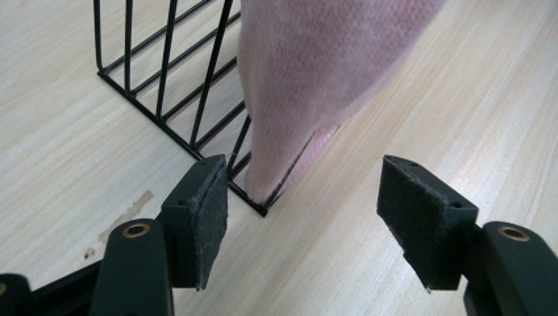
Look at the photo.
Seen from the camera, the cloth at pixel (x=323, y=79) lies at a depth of 9.5 centimeters.
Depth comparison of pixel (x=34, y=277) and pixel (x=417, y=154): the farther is pixel (x=417, y=154).
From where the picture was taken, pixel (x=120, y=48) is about 22.6 centimeters away.
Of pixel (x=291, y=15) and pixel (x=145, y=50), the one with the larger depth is pixel (x=145, y=50).
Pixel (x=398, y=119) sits 22.2 centimeters from the camera.
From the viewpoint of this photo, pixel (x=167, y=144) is 19.7 centimeters away.
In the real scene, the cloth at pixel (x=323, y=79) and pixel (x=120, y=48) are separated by 20.2 centimeters, point to point.
